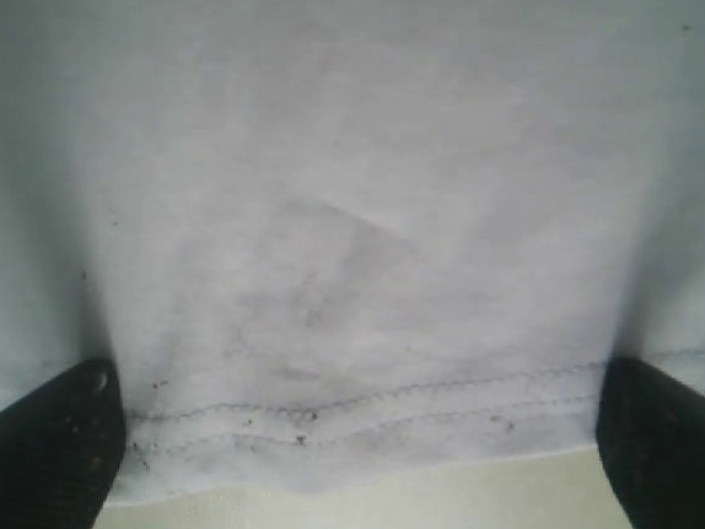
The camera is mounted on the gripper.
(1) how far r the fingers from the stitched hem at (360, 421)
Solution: I'd put it at 0.4 cm.
